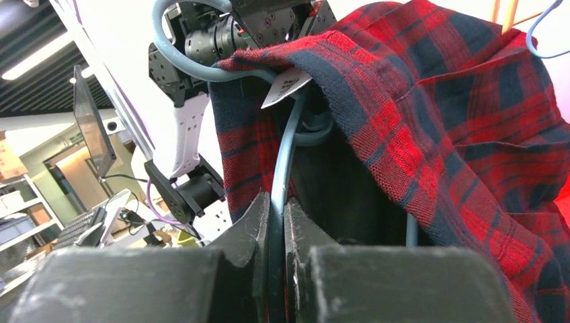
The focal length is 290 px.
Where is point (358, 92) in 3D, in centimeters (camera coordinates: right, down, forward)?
(3.3, -3.1, 12.6)

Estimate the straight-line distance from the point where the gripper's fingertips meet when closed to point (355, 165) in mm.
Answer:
63

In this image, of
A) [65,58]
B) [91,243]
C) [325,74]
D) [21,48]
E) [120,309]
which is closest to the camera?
[120,309]

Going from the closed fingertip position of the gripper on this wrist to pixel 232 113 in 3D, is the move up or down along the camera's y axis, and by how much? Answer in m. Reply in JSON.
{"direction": "up", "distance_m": 0.045}

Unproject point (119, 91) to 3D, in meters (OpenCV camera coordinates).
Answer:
(-0.400, -0.183, 0.714)

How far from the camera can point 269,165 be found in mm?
162

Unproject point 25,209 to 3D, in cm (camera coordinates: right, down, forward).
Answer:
(-292.4, 50.7, 327.9)

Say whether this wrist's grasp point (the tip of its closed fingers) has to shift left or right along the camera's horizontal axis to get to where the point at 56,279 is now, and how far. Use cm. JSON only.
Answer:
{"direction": "left", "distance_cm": 2.2}

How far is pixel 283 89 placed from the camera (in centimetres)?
14.2

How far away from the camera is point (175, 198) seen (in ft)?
1.53

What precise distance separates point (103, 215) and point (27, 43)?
314.0 cm

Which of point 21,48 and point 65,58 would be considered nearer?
point 21,48

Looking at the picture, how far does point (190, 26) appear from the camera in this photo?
283mm

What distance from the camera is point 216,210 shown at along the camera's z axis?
0.49 metres

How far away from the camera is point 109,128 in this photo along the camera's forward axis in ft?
2.33

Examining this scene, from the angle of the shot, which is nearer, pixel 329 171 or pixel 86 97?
pixel 329 171

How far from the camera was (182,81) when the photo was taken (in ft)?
1.04

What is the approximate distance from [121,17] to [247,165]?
0.73 meters

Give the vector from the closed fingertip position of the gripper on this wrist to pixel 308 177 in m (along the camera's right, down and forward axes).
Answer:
(0.019, -0.010, 0.028)

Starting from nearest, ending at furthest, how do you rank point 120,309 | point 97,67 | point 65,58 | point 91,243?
point 120,309, point 91,243, point 97,67, point 65,58

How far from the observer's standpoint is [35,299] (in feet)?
0.10

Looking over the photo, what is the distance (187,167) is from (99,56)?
46.4cm

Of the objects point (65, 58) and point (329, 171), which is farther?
point (65, 58)

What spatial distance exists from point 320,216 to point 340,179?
0.03 m

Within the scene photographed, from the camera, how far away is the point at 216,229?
49.5 cm

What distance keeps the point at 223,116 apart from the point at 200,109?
0.817 feet

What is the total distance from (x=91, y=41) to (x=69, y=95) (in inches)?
164.01
